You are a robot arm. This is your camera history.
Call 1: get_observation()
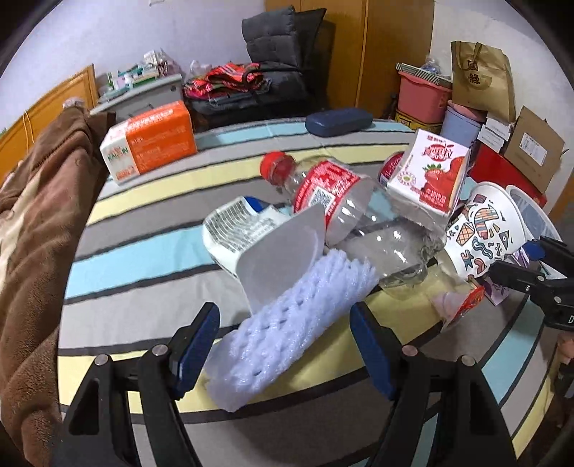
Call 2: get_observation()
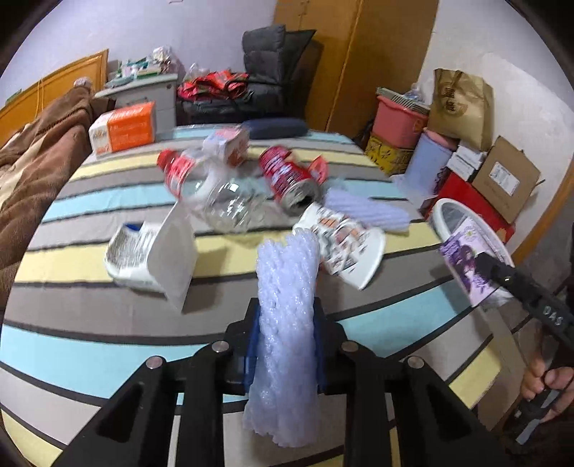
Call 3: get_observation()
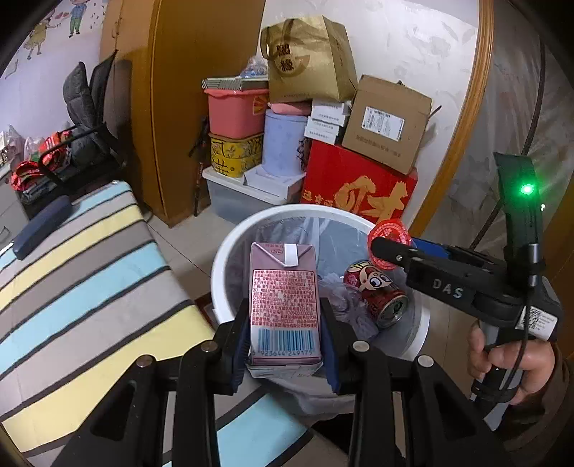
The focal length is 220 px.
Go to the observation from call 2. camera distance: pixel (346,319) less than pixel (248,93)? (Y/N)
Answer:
Y.
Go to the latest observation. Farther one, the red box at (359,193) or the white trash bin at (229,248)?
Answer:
The red box.
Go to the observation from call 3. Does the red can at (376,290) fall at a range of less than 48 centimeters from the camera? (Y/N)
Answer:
Y.
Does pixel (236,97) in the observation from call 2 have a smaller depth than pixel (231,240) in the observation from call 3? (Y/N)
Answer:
N.
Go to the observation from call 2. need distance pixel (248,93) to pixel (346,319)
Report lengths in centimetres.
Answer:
Around 90.6 centimeters.
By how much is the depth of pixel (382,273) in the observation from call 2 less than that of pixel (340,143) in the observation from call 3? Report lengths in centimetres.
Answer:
47.1 centimeters.
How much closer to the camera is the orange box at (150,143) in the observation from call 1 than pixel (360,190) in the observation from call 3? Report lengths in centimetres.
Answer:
51.1 centimeters.
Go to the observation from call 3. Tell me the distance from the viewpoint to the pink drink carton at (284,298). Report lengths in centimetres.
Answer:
Around 10.5 centimeters.
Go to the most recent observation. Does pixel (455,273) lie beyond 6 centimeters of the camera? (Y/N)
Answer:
Y.
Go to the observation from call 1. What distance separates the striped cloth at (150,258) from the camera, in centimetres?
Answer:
Around 15.9 centimeters.
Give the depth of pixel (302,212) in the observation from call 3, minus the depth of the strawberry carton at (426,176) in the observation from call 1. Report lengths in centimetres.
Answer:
17.2 centimeters.
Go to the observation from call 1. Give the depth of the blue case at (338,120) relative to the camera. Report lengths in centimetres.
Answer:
Around 29.1 centimeters.
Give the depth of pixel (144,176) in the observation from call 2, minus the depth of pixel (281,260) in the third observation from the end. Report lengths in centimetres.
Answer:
13.9 centimeters.
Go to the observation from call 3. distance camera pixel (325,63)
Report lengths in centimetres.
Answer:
Around 47.1 centimeters.
